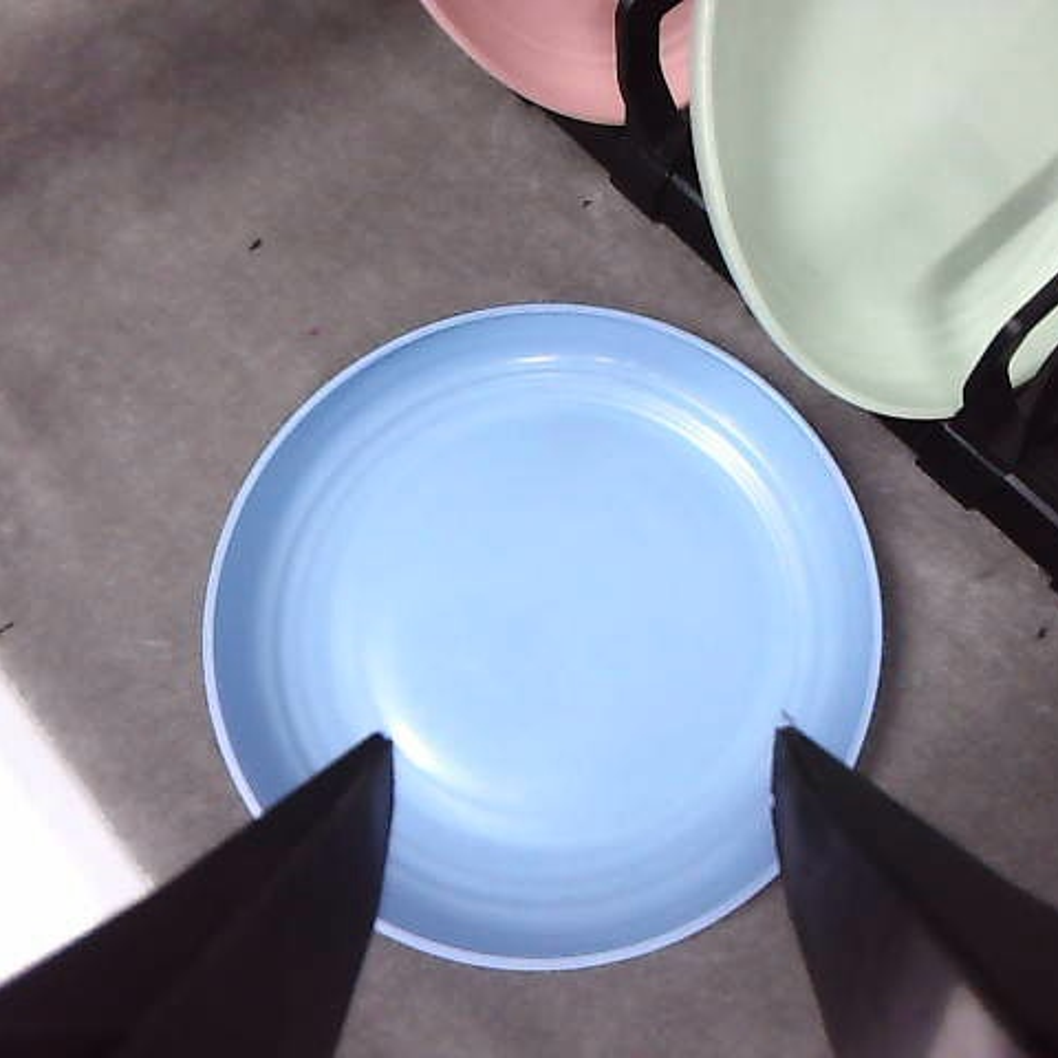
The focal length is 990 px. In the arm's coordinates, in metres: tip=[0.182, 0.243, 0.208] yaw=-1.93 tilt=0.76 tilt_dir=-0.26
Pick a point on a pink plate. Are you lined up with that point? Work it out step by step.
Pink plate: pixel (547, 49)
Where the gripper would land if it went straight down: (627, 860)
Offset right in the image ~ -0.024 m
Offset up in the image ~ 0.261 m
Image right, in the arm's axes = (cos(yaw), sin(yaw)) = (cos(-1.93), sin(-1.93)) = (-0.352, -0.936)
Image up, in the arm's axes = (-sin(yaw), cos(yaw)) = (0.936, -0.352)
Move = offset right * image right + offset up * image up = -0.024 * (-0.352, -0.936) + 0.261 * (0.936, -0.352) = (0.253, -0.069) m
Goal = tip + move = (0.182, 0.243) + (0.253, -0.069) = (0.435, 0.174) m
Distance to move = sqrt(0.253**2 + (-0.069)**2) = 0.262 m
Lined up (within 0.02 m)? 0.262 >= 0.02, so no
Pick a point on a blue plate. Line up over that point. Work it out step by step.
Blue plate: pixel (547, 549)
Where the gripper would land if it went straight down: (627, 860)
Offset right in the image ~ -0.026 m
Offset up in the image ~ 0.094 m
Image right, in the arm's axes = (cos(yaw), sin(yaw)) = (cos(-1.93), sin(-1.93)) = (-0.352, -0.936)
Image up, in the arm's axes = (-sin(yaw), cos(yaw)) = (0.936, -0.352)
Move = offset right * image right + offset up * image up = -0.026 * (-0.352, -0.936) + 0.094 * (0.936, -0.352) = (0.097, -0.009) m
Goal = tip + move = (0.182, 0.243) + (0.097, -0.009) = (0.279, 0.234) m
Distance to move = sqrt(0.097**2 + (-0.009)**2) = 0.097 m
Lined up before moving (within 0.02 m)? 0.097 >= 0.02, so no
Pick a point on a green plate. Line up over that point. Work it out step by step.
Green plate: pixel (909, 159)
Where the gripper would land if it went straight down: (627, 860)
Offset right in the image ~ 0.088 m
Offset up in the image ~ 0.199 m
Image right, in the arm's axes = (cos(yaw), sin(yaw)) = (cos(-1.93), sin(-1.93)) = (-0.352, -0.936)
Image up, in the arm's axes = (-sin(yaw), cos(yaw)) = (0.936, -0.352)
Move = offset right * image right + offset up * image up = 0.088 * (-0.352, -0.936) + 0.199 * (0.936, -0.352) = (0.155, -0.152) m
Goal = tip + move = (0.182, 0.243) + (0.155, -0.152) = (0.337, 0.091) m
Distance to move = sqrt(0.155**2 + (-0.152)**2) = 0.217 m
Lined up before moving (within 0.02 m)? 0.217 >= 0.02, so no
